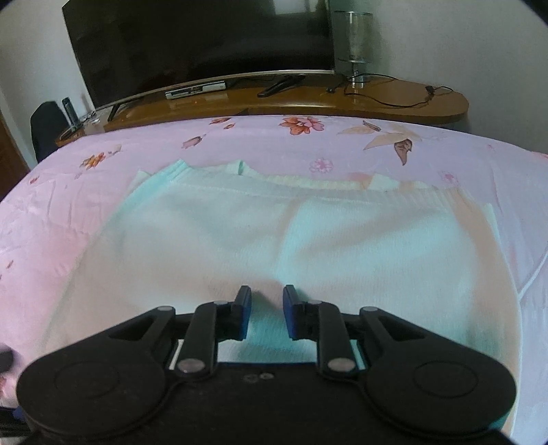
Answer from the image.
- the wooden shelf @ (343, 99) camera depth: 0.631 m.
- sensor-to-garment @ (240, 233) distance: 0.216 m.
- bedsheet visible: 1.
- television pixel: (199, 45)
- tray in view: 0.
